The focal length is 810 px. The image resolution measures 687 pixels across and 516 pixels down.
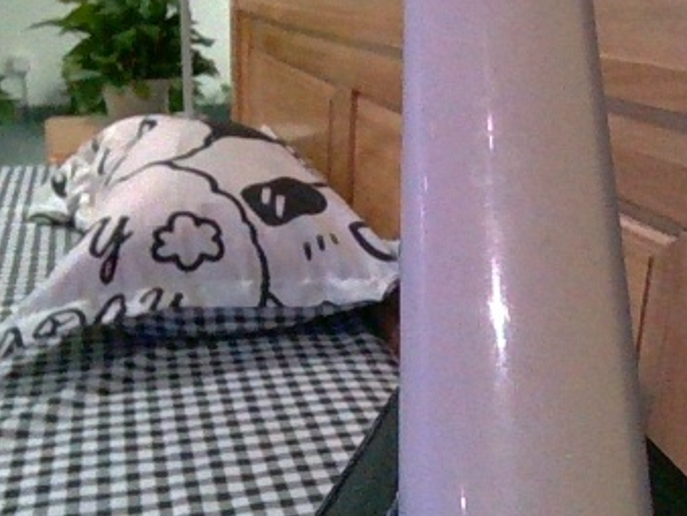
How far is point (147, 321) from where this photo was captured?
0.871 m

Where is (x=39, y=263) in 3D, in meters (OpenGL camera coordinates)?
(-0.408, -0.006, -1.140)

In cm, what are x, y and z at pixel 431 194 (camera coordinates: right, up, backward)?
(0.9, 0.7, -8.5)

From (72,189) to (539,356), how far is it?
1250 millimetres

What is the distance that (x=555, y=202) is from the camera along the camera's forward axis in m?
0.081

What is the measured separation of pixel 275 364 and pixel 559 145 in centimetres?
77.3

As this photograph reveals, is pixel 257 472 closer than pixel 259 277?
Yes

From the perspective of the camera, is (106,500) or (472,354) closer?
(472,354)

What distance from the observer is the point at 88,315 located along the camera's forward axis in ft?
2.611

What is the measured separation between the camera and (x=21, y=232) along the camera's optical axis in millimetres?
1270

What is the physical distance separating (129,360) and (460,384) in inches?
32.10

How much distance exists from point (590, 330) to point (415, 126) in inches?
1.20

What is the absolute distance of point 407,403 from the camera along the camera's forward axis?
80 mm

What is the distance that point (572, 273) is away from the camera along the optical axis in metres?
0.078

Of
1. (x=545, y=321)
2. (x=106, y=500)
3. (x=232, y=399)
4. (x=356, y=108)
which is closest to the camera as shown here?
(x=545, y=321)

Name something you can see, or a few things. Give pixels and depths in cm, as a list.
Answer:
- pale handle (511,143): 8.3 cm

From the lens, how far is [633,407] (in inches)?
2.96

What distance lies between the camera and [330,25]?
1.031 metres
